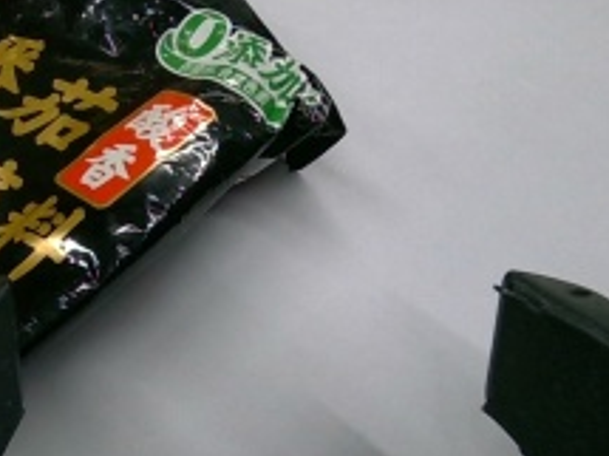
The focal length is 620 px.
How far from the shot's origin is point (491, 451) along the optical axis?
0.418ft

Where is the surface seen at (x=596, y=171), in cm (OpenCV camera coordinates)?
(8.0, -1.5, 18.9)

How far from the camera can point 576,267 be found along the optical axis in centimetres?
16.4

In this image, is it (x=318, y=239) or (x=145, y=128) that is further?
(x=318, y=239)

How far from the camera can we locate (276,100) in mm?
135

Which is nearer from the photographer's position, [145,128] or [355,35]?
[145,128]

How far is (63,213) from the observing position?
0.366 feet

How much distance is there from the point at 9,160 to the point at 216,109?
0.145 ft

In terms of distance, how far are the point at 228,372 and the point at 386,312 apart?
4.0 cm

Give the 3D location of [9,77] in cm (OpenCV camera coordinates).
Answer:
(-6.9, -3.6, 13.7)

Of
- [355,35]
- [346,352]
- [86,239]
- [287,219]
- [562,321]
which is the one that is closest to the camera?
[562,321]

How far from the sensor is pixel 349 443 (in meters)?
0.122

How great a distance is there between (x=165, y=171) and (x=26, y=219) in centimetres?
2.8

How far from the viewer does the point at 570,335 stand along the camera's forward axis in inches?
3.22

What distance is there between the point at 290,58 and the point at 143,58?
34 mm

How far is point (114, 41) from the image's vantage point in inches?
5.69

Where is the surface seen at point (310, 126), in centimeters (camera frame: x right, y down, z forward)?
(0.1, -2.2, 14.0)

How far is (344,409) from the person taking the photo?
0.414 ft

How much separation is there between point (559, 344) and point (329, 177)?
0.092 metres

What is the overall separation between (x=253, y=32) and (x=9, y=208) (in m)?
0.069

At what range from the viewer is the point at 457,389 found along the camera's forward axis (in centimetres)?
13.5

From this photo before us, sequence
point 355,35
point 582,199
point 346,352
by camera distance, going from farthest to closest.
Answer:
point 355,35
point 582,199
point 346,352
